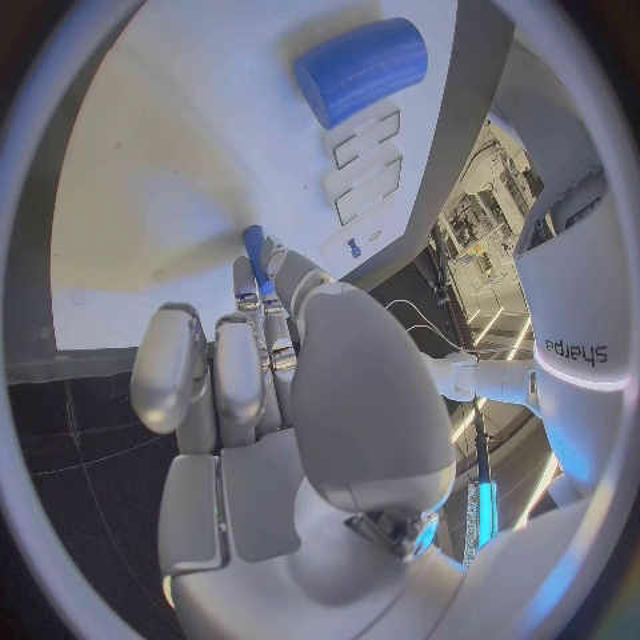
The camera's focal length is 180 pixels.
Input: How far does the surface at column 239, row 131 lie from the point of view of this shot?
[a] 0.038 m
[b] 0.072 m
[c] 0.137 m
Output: b
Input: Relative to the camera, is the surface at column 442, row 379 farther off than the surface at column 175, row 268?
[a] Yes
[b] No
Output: a
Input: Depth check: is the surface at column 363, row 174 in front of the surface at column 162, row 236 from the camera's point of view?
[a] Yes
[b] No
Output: b
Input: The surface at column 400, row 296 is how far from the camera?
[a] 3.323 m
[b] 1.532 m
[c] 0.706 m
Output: c
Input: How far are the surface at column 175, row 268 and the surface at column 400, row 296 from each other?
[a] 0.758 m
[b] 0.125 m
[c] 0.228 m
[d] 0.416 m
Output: a
